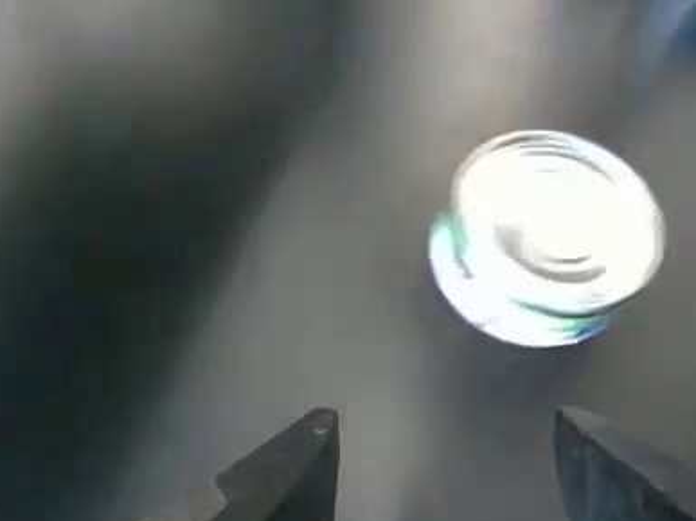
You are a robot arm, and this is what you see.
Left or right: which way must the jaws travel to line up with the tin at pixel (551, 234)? right
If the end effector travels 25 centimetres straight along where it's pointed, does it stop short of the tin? no
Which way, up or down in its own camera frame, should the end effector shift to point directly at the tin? up
